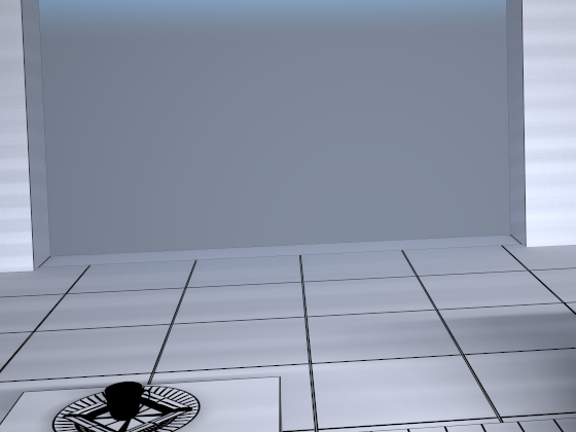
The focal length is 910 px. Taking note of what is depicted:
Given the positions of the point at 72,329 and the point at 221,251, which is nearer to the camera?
the point at 72,329

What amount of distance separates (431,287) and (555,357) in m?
1.11

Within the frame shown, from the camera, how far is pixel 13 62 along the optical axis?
5.12m

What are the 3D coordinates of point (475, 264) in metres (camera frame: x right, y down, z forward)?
(1.03, 0.27, 5.01)

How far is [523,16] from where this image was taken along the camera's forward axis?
509 cm

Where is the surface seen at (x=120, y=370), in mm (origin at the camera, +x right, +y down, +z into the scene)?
(-640, 587, 3696)

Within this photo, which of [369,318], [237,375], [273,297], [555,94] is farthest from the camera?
[555,94]

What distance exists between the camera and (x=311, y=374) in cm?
355

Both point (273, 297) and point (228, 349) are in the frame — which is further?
point (273, 297)

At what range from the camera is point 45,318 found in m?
4.44

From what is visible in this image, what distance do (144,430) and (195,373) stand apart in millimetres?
1468

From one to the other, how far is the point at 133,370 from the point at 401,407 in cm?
110

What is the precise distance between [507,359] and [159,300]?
1.82 m

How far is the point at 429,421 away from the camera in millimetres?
3071

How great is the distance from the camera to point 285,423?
3.13 m

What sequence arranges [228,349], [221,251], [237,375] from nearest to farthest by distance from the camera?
[237,375], [228,349], [221,251]

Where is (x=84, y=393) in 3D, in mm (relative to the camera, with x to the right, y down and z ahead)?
(-504, 436, 2411)

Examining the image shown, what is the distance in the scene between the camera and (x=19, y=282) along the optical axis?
511 centimetres

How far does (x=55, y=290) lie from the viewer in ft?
16.1

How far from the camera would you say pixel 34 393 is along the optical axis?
243cm

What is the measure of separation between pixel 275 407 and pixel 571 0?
370 centimetres

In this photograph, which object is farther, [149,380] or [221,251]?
[221,251]

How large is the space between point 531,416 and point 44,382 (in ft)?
5.92
